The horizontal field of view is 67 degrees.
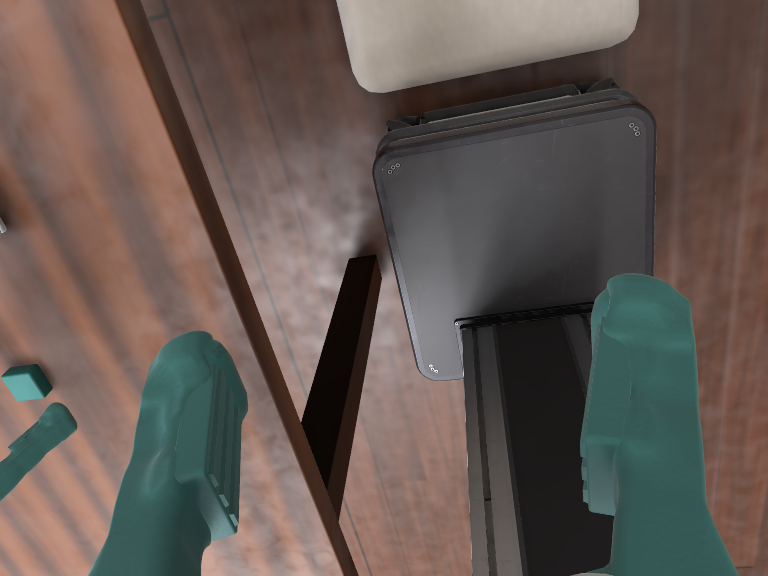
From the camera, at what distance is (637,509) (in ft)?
0.23

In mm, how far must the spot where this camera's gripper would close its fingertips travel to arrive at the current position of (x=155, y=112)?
283

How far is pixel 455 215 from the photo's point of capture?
0.89 m

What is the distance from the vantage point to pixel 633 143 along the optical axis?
81.2 cm

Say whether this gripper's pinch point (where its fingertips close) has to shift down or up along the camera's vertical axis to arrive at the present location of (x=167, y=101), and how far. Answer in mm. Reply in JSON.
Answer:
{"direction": "up", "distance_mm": 124}

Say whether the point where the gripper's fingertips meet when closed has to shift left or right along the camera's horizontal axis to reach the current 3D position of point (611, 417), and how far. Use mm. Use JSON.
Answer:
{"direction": "right", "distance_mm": 27}

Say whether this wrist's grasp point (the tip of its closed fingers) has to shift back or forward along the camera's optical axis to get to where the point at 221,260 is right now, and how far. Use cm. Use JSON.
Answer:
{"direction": "forward", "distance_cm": 27.1}

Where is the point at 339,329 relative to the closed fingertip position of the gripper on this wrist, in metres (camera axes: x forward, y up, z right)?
(0.873, -0.059, -0.081)

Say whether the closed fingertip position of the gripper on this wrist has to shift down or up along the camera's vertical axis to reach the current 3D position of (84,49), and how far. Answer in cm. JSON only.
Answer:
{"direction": "up", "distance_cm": 14.5}

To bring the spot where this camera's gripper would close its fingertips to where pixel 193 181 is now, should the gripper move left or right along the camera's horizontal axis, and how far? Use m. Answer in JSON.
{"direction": "left", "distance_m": 0.126}

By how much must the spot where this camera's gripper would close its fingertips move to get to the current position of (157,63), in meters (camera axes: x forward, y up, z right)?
(0.224, 0.145, -0.139)

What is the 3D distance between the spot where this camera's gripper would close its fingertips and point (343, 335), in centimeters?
86.0

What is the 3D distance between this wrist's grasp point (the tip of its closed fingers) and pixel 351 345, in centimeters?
83.0

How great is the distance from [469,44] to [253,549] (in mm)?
766

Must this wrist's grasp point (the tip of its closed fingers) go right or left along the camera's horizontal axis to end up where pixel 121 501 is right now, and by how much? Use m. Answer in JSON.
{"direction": "left", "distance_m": 0.046}

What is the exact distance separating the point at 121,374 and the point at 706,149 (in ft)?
3.39

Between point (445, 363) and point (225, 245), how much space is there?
27.23 inches

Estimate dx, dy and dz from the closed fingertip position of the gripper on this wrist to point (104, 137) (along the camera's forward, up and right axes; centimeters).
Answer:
(23.0, 10.3, -17.3)

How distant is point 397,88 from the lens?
0.97 meters

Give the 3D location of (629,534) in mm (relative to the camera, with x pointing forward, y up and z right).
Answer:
(69, -29, 29)
